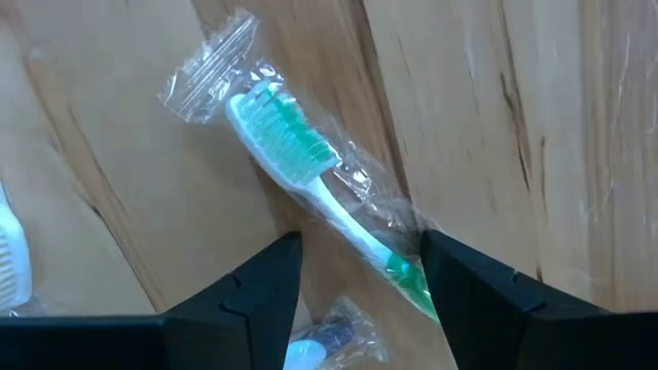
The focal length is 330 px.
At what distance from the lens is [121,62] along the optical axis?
81mm

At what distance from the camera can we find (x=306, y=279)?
0.334ft

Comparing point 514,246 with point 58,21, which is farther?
point 514,246

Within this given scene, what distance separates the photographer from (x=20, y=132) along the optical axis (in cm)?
8.5

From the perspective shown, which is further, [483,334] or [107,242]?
[107,242]

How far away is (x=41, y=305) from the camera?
0.100 metres

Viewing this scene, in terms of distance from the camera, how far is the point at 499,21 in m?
0.083

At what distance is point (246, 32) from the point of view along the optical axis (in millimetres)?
81

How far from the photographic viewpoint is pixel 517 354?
61mm

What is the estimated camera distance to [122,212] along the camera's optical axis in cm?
9.3

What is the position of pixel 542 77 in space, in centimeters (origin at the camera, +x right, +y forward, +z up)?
(5.5, 8.7, 2.8)

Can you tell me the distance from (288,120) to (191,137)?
2.7 centimetres

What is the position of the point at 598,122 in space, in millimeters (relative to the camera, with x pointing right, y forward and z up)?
(73, 91, 17)

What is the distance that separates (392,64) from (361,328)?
0.266 ft

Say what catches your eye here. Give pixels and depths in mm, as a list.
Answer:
- green-bristled toothbrush [309, 175]: 84 mm

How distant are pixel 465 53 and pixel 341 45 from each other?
3.2 centimetres
